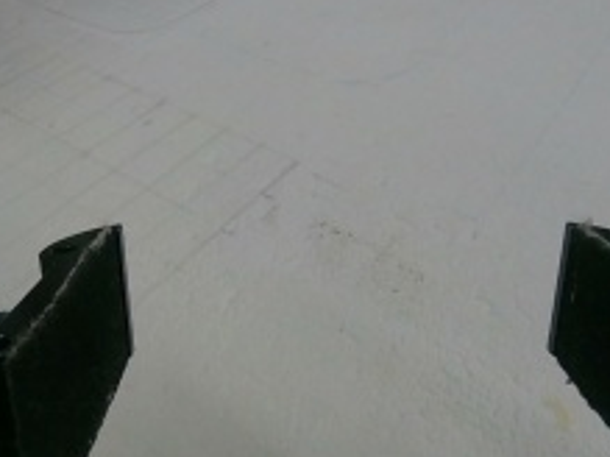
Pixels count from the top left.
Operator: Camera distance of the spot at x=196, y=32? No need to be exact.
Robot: 13 inches.
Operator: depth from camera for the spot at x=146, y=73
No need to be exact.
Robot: 12 inches.
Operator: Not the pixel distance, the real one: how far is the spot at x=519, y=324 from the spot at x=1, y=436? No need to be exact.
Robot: 6 inches.
